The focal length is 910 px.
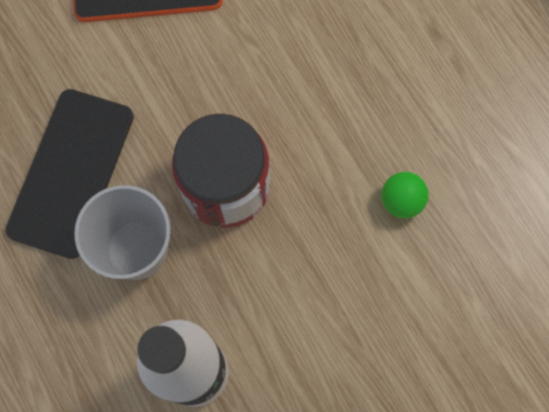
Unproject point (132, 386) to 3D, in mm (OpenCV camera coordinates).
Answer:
(-127, 161, 812)

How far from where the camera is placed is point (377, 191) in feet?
2.798

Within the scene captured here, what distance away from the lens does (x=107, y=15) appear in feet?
2.925

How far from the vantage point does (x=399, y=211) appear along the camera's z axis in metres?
0.816

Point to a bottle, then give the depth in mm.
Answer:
(182, 364), 610 mm

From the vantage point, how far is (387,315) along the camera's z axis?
82.4 cm

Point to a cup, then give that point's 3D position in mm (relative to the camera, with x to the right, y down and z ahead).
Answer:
(123,233), at (-140, 25, 842)

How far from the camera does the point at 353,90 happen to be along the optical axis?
34.56 inches

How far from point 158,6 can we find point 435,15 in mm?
273

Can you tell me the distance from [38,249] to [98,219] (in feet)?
0.269

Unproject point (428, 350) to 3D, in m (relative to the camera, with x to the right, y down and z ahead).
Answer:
(0.138, 0.130, 0.816)

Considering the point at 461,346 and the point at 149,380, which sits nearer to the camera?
the point at 149,380

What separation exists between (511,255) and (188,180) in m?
0.307

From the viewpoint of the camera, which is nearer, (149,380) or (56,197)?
(149,380)

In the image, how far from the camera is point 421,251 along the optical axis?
2.750 feet

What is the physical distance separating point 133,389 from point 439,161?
1.152 feet

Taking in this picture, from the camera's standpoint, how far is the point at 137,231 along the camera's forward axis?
84.2 cm

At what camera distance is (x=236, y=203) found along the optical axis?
2.535 ft
